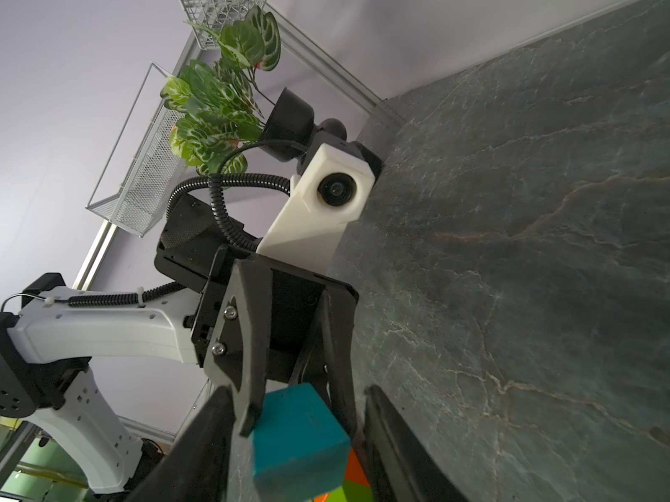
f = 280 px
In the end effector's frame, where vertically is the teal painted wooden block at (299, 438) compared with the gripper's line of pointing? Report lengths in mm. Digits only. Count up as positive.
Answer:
-8
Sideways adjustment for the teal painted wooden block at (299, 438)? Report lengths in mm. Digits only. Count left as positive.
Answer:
-1
